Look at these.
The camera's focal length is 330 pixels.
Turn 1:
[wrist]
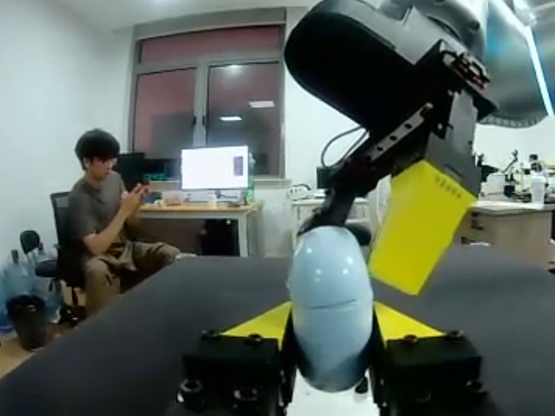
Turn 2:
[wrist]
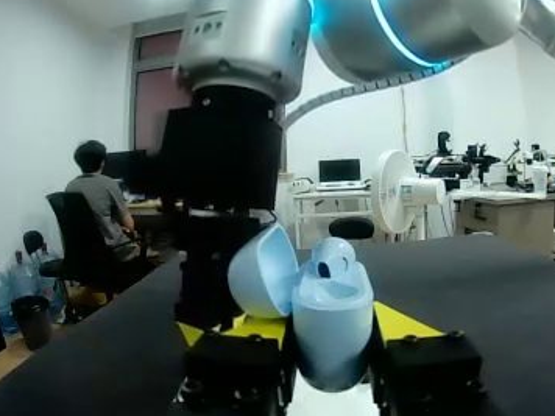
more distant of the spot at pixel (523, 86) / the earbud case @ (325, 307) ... The spot at pixel (523, 86)
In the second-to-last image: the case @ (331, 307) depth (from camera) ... 0.094 metres
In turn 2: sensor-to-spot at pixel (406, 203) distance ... 1.156 metres
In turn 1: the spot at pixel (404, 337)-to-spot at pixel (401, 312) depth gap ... 0.275 metres
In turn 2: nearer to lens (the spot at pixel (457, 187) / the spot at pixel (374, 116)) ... The spot at pixel (457, 187)
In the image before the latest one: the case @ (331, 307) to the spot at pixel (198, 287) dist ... 0.449 metres
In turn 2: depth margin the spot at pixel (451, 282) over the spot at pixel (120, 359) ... 0.130 metres
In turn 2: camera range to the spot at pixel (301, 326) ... 0.098 metres
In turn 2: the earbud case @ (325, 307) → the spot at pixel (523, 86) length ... 3.272 metres
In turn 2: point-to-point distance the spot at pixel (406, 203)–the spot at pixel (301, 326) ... 1.158 metres
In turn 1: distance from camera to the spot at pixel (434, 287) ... 0.429 metres
